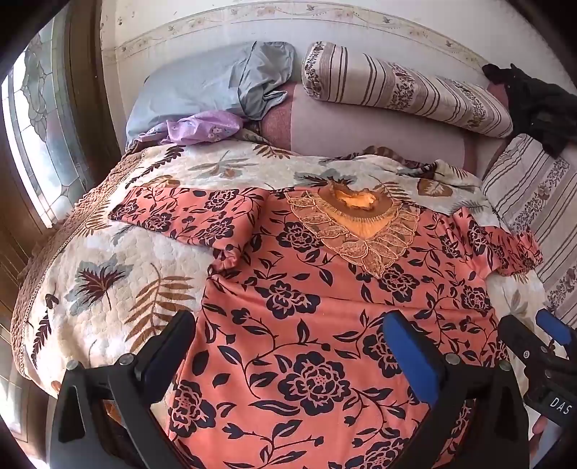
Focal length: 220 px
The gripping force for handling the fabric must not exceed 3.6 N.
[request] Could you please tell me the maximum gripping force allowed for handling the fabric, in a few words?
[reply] 3.6 N at most
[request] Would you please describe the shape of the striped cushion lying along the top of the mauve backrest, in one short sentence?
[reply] It is shaped like a long cylinder.
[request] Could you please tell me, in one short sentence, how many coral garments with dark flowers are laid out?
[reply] There is one coral garment with dark flowers.
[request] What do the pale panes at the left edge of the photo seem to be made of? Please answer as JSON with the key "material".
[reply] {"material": "glass"}
[request] What's the camera-distance offset of the purple cloth located at (202, 126) beyond the leaf-print quilt located at (108, 271) in metres? Format: JSON
[reply] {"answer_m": 0.232}
[request] Which lies at a shorter distance from the camera: the coral-orange dress located at (317, 289) or the blue-grey pillow located at (202, 87)? Format: JSON
[reply] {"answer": "coral-orange dress"}
